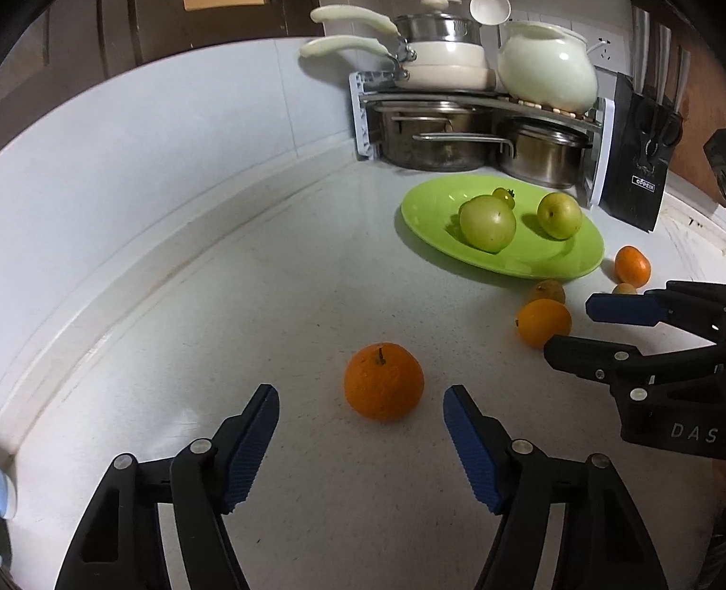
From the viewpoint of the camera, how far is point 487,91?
1.133 ft

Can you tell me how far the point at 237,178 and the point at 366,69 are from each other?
1.098ft

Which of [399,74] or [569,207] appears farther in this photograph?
[399,74]

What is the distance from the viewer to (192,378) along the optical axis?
0.178 m

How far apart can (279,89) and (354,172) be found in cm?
18.4

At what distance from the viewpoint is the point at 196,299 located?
246 mm

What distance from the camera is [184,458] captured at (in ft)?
0.198

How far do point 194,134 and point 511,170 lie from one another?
1.478 feet

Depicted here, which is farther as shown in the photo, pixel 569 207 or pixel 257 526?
pixel 569 207

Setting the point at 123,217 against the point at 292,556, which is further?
the point at 123,217

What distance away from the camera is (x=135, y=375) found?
18.2cm

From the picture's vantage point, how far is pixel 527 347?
170 mm

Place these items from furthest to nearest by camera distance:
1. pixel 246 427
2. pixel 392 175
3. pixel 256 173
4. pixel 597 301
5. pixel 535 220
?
pixel 392 175
pixel 256 173
pixel 535 220
pixel 597 301
pixel 246 427

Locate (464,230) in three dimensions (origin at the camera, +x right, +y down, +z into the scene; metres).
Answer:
(0.085, -0.055, 0.233)

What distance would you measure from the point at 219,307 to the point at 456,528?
236 millimetres

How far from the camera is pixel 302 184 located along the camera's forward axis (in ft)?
1.347

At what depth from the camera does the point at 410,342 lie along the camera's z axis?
0.609 feet

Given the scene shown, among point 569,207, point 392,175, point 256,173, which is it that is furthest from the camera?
point 392,175

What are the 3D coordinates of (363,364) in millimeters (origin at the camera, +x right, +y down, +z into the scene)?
(0, 33, 137)

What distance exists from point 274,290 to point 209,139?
0.216 meters

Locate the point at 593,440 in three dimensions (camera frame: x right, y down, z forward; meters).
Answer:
(0.133, 0.080, 0.113)

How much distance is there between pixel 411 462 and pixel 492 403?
2.24 inches

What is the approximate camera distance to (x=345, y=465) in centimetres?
13.0
